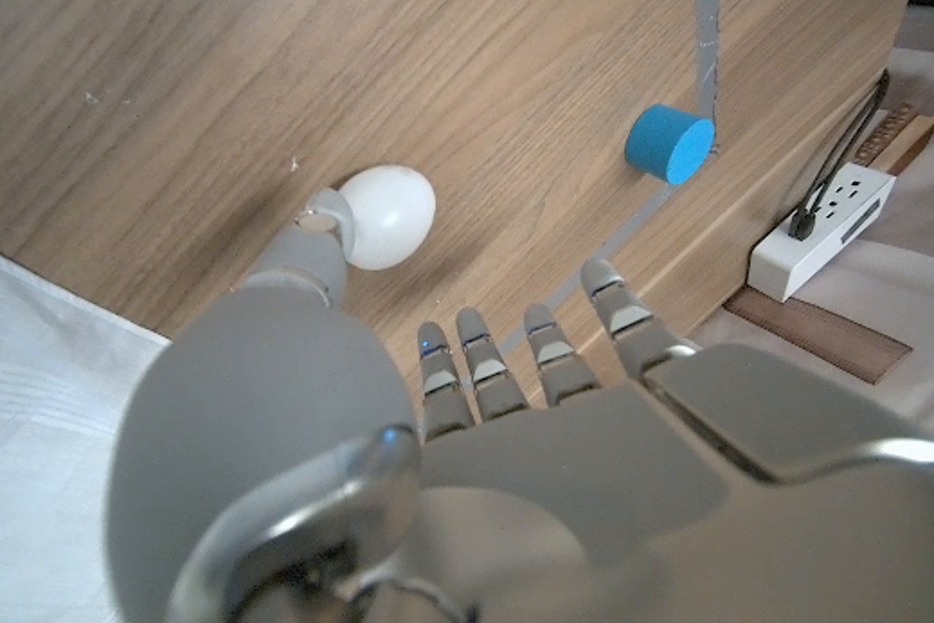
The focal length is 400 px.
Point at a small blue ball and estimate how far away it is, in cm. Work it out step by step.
Location: (670, 144)
Edges: (632, 129), (706, 158)
Span in the image = √((706 - 632)² + (158 - 129)²) = 79 px
Real span ≈ 5.3 cm
Distance from the camera = focal length · real span / span in the image = 400 · 5.3 / 79 = 26.8 cm
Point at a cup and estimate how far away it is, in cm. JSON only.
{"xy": [386, 216], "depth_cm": 18.0}
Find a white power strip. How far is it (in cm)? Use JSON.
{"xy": [839, 218], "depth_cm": 45.4}
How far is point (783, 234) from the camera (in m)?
0.474
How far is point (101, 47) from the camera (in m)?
0.136
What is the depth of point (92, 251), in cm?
16.6
